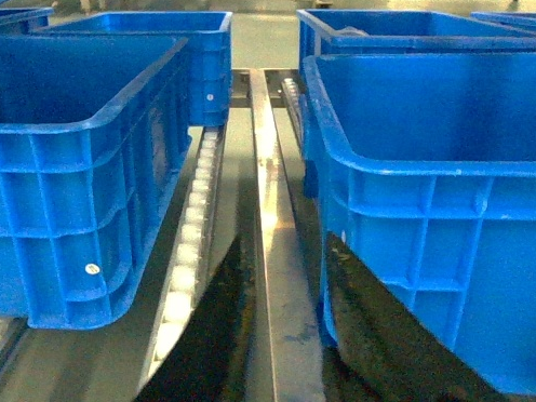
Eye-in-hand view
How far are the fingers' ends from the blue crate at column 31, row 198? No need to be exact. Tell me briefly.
About 24 cm.
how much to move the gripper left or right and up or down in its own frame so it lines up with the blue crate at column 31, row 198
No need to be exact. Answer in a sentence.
The gripper should go 15 cm to the left and 10 cm down.
